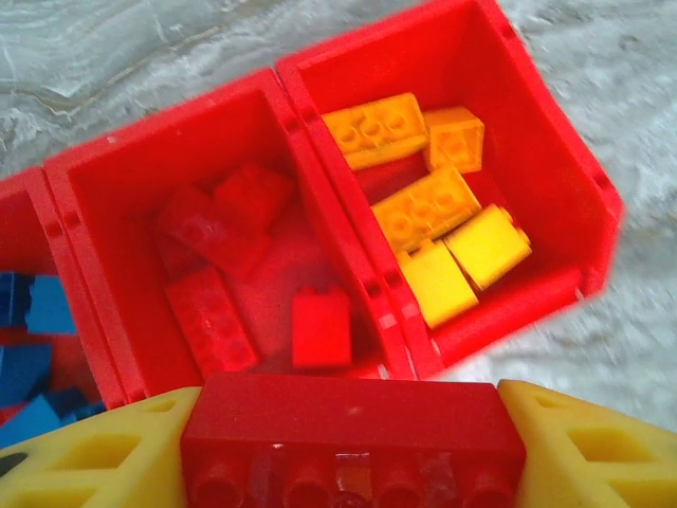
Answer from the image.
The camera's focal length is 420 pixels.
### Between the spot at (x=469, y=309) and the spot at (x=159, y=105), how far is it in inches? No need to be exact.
About 10 inches

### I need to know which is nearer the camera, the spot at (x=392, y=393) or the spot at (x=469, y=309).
The spot at (x=392, y=393)

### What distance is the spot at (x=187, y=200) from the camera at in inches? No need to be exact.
About 10 inches

